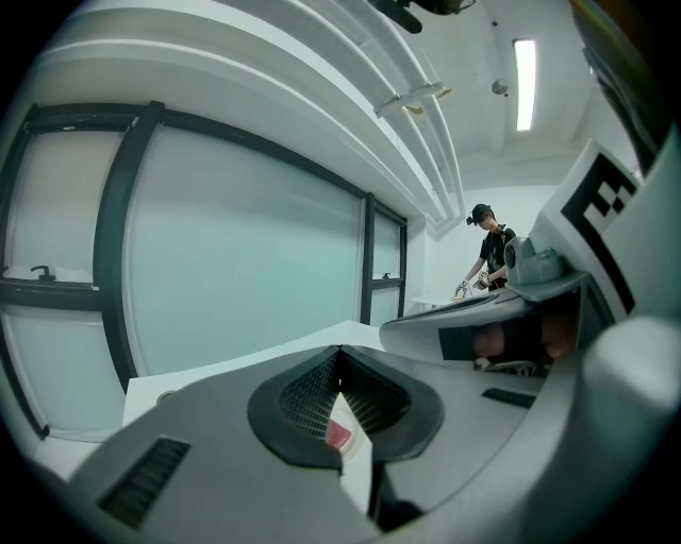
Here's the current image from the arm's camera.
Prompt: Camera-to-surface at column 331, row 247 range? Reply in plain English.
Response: I'd estimate 1.24 m.

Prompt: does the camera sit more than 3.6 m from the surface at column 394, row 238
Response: no

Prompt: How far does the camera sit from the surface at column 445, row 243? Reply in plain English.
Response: Roughly 2.60 m from the viewpoint.

